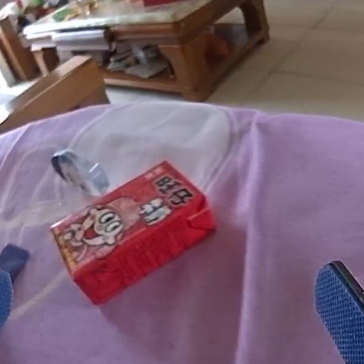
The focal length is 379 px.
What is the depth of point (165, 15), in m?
1.598
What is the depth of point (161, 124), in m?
0.325
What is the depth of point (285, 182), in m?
0.234
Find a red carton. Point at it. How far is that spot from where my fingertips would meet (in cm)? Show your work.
Where the fingertips would meet: at (160, 272), depth ≈ 12.9 cm
Red carton: at (133, 236), depth ≈ 20.8 cm
Forward = object depth − fingertip depth = 20.8 − 12.9 = 7.9 cm
Right of the fingertips ≈ -1.4 cm
Down from the fingertips ≈ 0.1 cm
Total distance = √(forward² + right² + down²) = √(7.9² + (-1.4)² + 0.1²) = 8.0 cm
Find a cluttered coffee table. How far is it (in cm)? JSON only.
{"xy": [157, 15], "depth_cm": 161.5}
